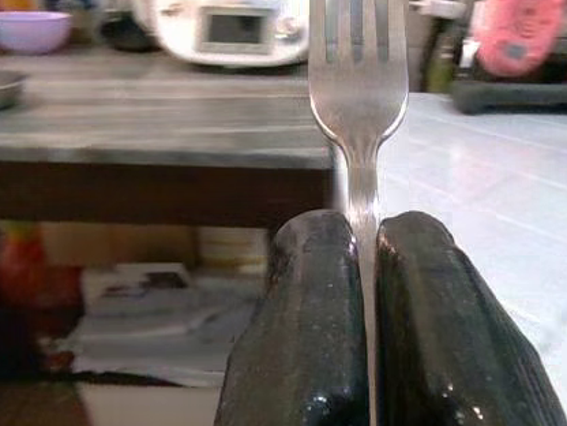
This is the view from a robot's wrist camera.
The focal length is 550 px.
Q1. What's the range from the camera to the spot at (445, 126)?
[1] 65.5 cm
[2] 135.3 cm
A1. 1

Q2. What's the length of the vector from the spot at (87, 152) to the spot at (60, 33)?
[1] 30.5 cm
[2] 57.6 cm
A2. 2

Q3. Estimate the distance between the camera and the spot at (60, 33).
[1] 101.5 cm
[2] 202.2 cm
A3. 1

Q4. depth of the spot at (440, 2)
[1] 88.7 cm
[2] 42.4 cm
[3] 20.2 cm
A4. 1

Q5. distance camera the spot at (237, 66)
[1] 48.4 cm
[2] 87.8 cm
A5. 2

Q6. Report the depth value at the spot at (398, 116).
[1] 8.4 cm
[2] 11.9 cm
[3] 6.0 cm
[4] 4.3 cm
A6. 2

